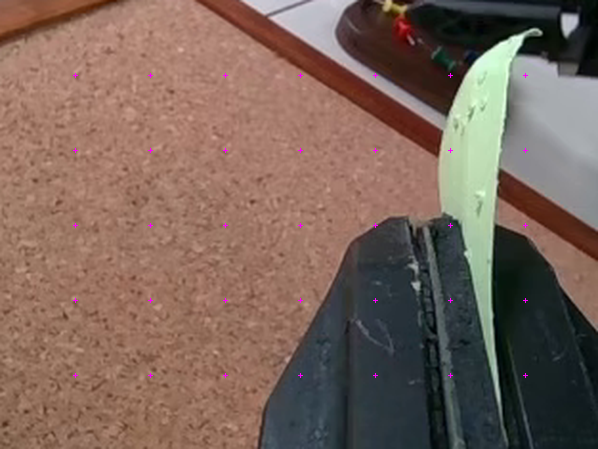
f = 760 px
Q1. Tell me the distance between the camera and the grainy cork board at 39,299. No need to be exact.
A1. 19 centimeters

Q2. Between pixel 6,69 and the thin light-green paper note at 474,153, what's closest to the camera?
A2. The thin light-green paper note at 474,153

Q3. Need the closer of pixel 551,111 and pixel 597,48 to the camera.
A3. Pixel 597,48

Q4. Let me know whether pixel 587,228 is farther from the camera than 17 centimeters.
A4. Yes

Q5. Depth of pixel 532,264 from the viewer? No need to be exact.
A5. 8 centimeters

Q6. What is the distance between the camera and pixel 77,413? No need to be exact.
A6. 17 centimeters

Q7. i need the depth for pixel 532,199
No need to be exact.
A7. 31 centimeters

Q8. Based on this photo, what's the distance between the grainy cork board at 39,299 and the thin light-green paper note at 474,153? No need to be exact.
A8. 14 centimeters

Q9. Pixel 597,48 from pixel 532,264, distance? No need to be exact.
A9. 29 centimeters

